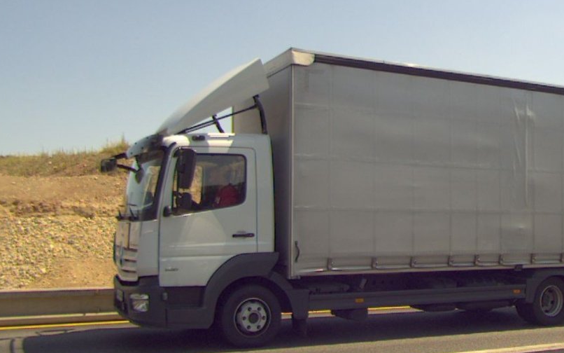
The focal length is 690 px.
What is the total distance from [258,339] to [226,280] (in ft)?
2.93

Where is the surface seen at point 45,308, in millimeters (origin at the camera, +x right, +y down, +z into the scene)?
(-3443, 1891, 10795)

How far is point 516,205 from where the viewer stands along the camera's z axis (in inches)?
387

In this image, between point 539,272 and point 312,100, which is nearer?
point 312,100

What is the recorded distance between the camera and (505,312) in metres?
10.7

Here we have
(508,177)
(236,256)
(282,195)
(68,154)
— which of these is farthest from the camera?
(68,154)

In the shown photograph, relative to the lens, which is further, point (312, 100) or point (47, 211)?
point (47, 211)

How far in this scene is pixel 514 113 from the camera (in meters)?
9.84

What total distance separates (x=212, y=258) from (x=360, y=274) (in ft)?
7.61

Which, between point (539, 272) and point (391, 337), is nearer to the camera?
point (391, 337)

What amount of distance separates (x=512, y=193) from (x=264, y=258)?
12.6 ft

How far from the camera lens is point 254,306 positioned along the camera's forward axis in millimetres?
8456

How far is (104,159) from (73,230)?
15.6 m

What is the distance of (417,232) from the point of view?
30.1ft

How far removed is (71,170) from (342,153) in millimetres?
34855

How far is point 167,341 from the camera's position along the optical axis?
8.63m

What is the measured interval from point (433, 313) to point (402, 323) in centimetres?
173

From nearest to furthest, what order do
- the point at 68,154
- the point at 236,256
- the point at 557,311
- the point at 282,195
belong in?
the point at 236,256 < the point at 282,195 < the point at 557,311 < the point at 68,154

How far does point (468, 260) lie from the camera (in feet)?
31.1

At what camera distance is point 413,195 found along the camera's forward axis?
9.19 metres

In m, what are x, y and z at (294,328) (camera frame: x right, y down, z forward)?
(0.18, 1.84, 8.71)

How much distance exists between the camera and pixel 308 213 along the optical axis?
346 inches

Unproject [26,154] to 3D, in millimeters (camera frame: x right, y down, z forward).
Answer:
(-17980, -1414, 53322)
